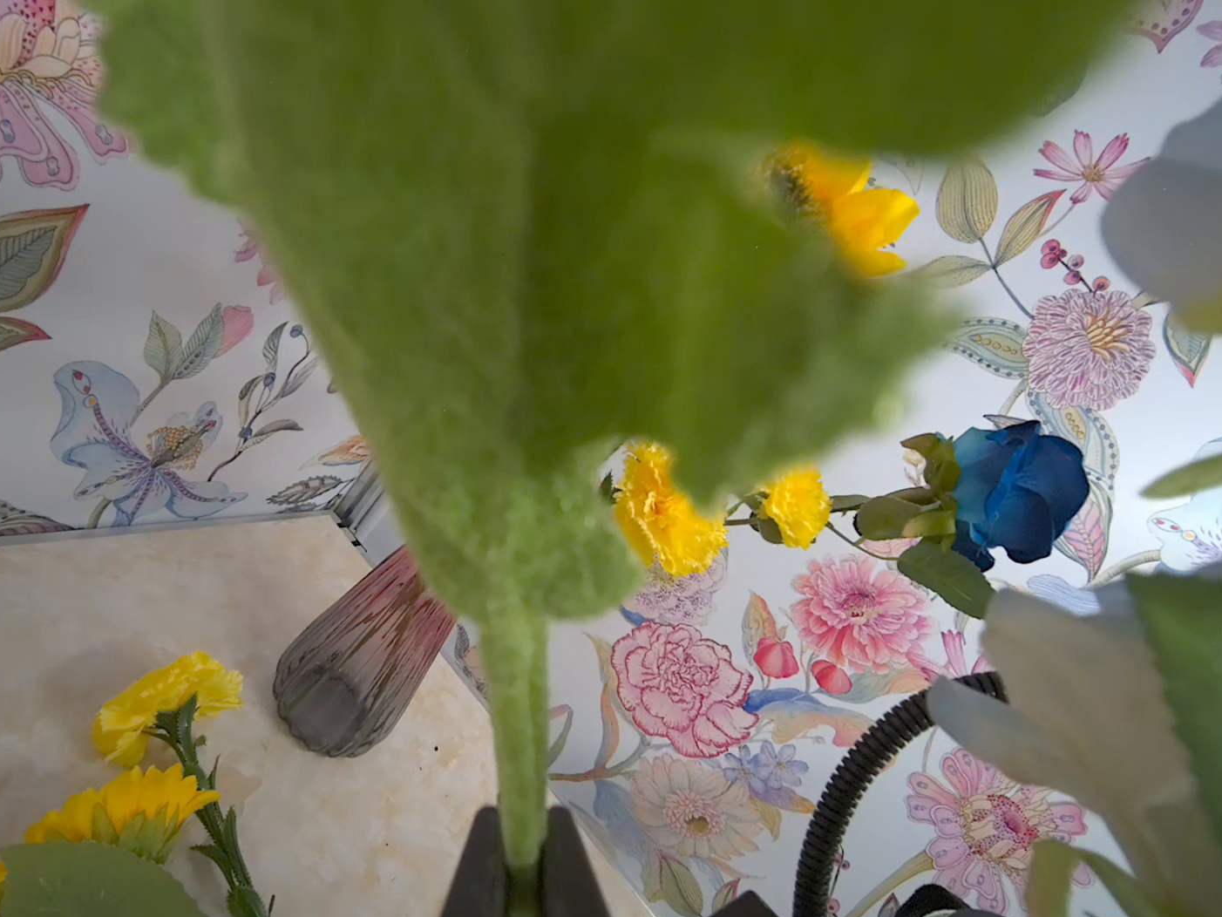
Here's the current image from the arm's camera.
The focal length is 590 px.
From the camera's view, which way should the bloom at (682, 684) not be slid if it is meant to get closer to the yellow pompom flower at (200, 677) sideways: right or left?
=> Right
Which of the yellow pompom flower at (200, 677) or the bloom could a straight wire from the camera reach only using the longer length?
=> The bloom
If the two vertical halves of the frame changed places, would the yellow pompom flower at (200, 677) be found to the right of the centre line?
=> Yes
